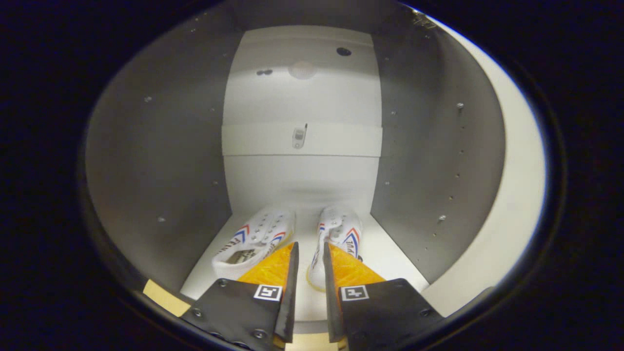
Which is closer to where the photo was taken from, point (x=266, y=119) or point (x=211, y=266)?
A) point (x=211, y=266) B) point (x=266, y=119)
A) point (x=211, y=266)
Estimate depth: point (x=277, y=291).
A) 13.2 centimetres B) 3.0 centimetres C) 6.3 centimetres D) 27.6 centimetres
C) 6.3 centimetres
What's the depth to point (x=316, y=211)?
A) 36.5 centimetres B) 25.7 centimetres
A) 36.5 centimetres
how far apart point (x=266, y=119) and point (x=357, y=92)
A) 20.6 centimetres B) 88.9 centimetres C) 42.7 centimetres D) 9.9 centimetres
A) 20.6 centimetres
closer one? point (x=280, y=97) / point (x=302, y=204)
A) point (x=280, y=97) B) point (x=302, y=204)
A) point (x=280, y=97)
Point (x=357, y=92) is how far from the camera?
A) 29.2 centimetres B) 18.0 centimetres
A) 29.2 centimetres
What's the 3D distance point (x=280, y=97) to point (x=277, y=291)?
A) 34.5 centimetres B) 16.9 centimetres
A) 34.5 centimetres
